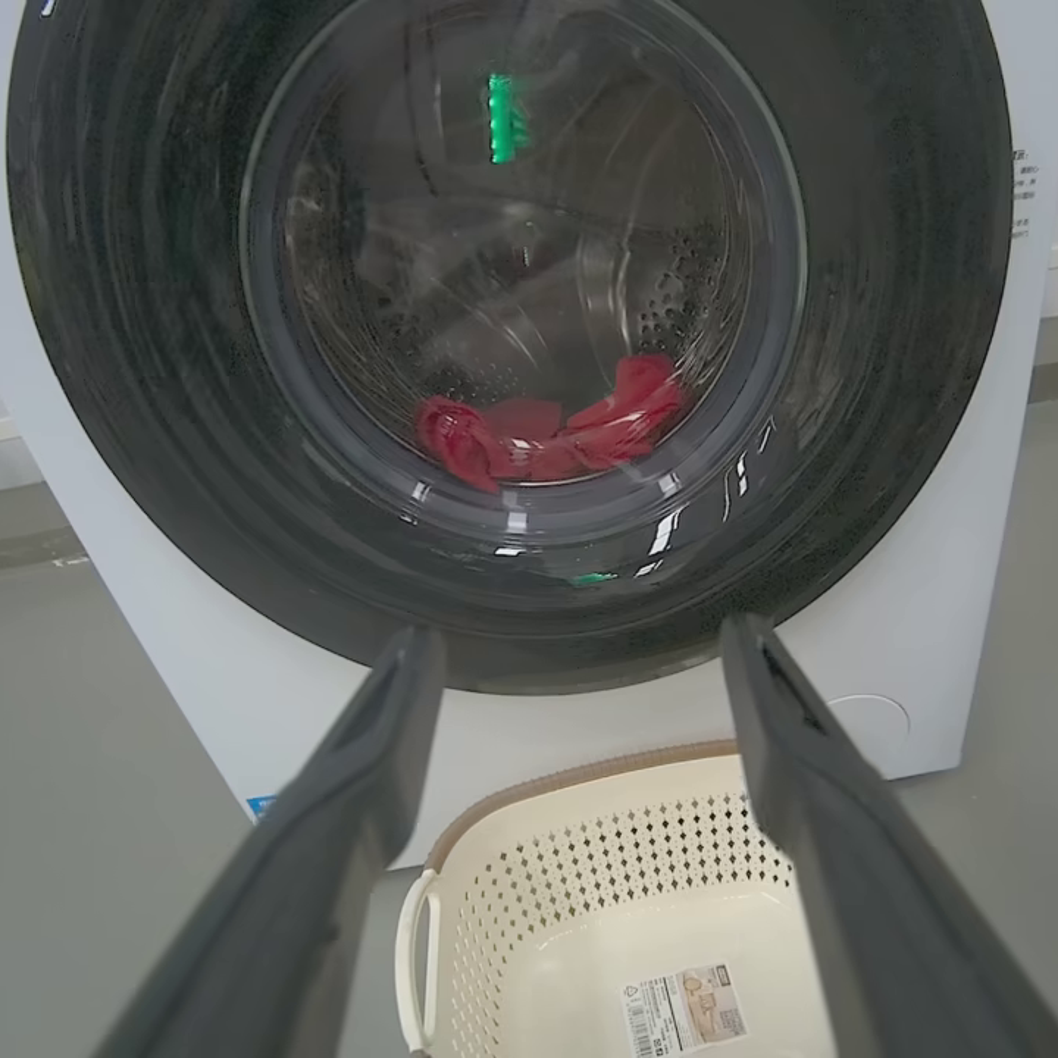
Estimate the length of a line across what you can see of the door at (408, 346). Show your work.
True size ≈ 43.4 cm
Edges: (44, 346), (986, 346)
Size in pixels = 986 − 44 = 942 px
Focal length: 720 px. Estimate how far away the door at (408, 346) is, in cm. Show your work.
Depth = focal length × true size / size in pixels = 720 × 43.4 / 942 = 33.2 cm
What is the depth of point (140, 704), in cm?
81.6
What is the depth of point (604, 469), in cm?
48.2
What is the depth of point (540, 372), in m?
0.469
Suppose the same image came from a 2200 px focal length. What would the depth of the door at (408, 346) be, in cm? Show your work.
Depth = focal length × true size / size in pixels = 2200 × 43.4 / 942 = 101.4 cm
